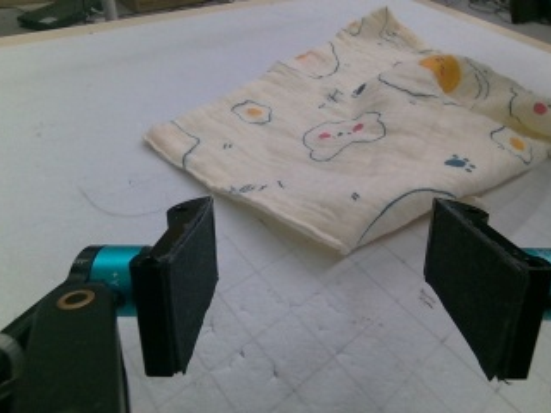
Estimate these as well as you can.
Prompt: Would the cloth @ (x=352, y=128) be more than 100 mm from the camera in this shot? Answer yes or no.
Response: yes

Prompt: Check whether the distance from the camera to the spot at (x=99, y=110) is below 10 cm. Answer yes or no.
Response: no

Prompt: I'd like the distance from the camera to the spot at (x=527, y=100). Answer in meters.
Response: I'd say 0.237 m.

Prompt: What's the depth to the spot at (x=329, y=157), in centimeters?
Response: Approximately 22.3 cm.

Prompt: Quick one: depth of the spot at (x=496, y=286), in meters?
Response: Around 0.072 m.

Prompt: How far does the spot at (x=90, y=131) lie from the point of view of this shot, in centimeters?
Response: It's about 22.9 cm away.

